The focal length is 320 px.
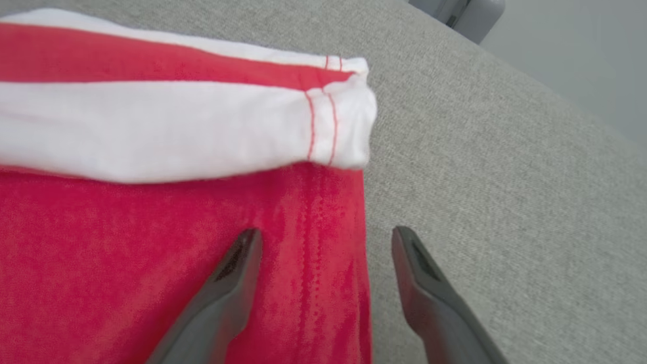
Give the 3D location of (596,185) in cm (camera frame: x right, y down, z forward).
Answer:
(13.1, 0.2, 15.3)

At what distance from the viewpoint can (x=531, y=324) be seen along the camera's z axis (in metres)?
0.116

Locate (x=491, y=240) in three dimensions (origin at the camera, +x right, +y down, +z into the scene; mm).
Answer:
(68, 24, 130)

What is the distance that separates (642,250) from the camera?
0.459 ft

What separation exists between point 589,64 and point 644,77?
0.063 m

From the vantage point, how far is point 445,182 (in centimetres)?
13.9

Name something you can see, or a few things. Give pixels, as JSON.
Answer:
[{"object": "shorts", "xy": [98, 240]}]

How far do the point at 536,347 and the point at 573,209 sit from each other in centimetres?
6.7

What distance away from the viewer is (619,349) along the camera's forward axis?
0.386 ft

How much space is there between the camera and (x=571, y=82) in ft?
1.355

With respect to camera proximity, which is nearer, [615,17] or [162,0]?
[162,0]

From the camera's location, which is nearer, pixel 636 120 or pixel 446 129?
pixel 446 129

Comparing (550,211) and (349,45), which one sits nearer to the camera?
(550,211)

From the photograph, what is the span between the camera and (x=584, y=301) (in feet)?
0.406

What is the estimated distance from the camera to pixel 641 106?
0.400 m

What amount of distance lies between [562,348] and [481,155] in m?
0.084

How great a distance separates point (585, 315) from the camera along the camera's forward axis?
0.121 meters

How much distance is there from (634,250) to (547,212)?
0.149 ft
